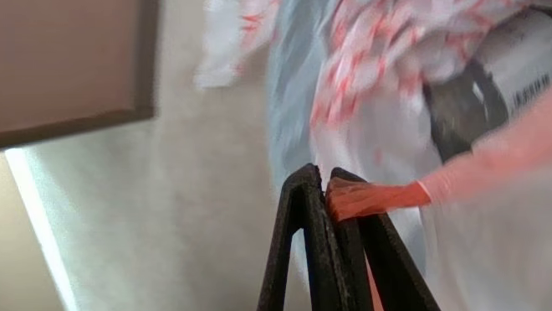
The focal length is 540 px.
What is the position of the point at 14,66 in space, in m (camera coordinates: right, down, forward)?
(-0.299, -0.100, 0.630)

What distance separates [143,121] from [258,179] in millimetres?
211

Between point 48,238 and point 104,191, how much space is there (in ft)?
0.939

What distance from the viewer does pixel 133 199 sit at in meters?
0.889

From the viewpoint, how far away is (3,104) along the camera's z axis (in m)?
0.642

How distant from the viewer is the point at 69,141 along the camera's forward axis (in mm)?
989

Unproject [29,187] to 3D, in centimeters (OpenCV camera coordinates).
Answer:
(-51.7, 6.8, 113.2)

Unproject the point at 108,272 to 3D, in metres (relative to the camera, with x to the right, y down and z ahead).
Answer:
(-0.317, 0.219, 1.002)

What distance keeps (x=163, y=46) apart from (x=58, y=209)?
50.0 centimetres

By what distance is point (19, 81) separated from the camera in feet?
2.109

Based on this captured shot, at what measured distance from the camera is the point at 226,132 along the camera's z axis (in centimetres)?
70.8

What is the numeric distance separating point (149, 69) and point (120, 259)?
37.8 cm

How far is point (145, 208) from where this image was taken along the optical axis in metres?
0.873

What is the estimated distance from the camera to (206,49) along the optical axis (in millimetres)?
672

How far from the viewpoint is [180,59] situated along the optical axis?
2.404 ft

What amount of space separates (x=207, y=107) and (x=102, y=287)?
1.669ft

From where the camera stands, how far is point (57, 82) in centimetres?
67.6
